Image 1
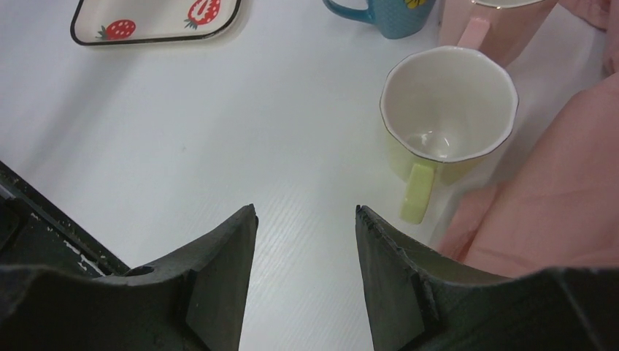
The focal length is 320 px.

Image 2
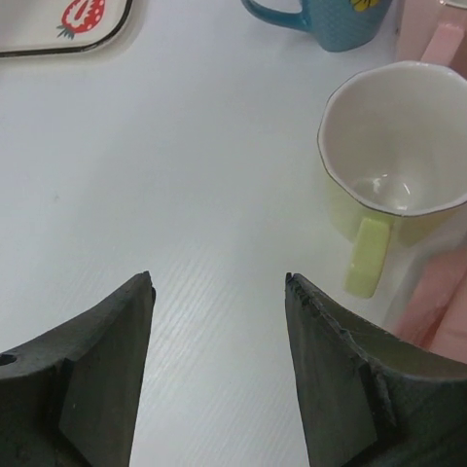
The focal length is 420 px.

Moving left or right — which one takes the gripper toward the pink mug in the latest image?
right
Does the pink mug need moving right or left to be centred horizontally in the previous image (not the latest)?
left
